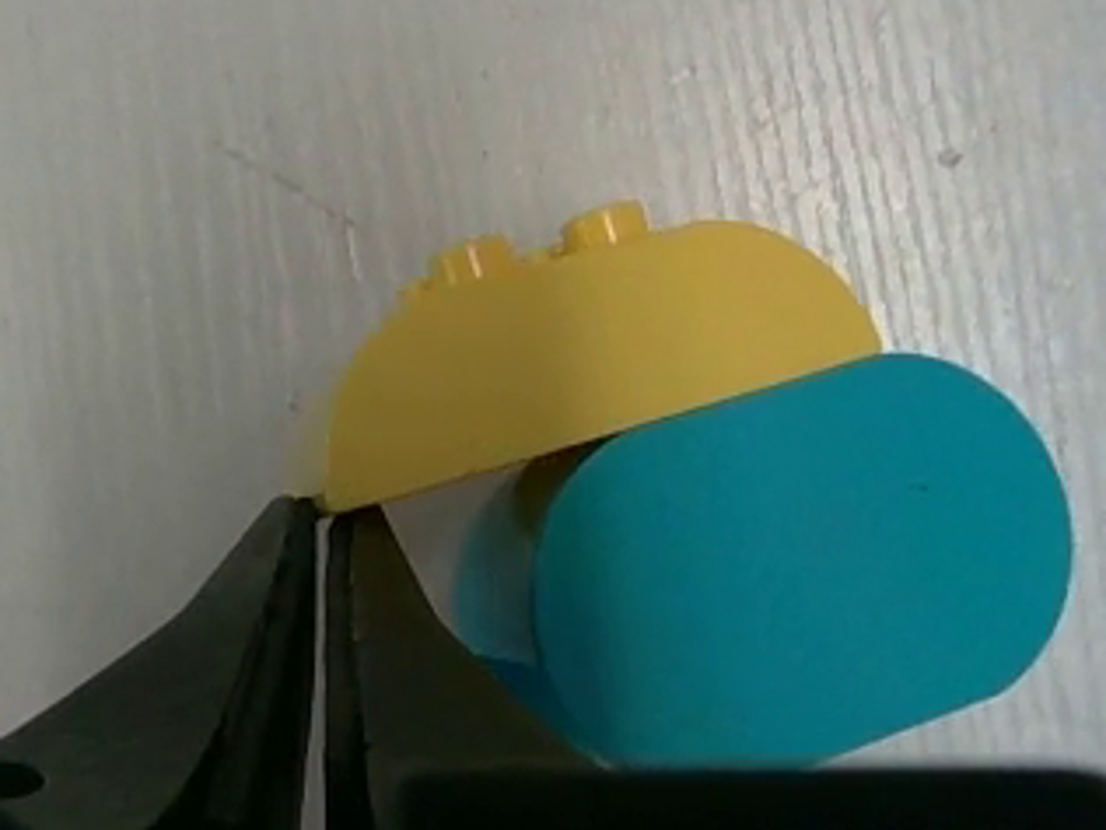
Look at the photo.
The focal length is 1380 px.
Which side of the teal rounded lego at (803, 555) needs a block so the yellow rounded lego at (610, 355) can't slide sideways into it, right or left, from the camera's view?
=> left
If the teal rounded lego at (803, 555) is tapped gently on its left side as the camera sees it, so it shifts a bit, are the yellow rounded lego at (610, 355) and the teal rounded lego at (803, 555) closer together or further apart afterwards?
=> further apart
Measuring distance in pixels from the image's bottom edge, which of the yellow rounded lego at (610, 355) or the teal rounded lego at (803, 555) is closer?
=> the teal rounded lego
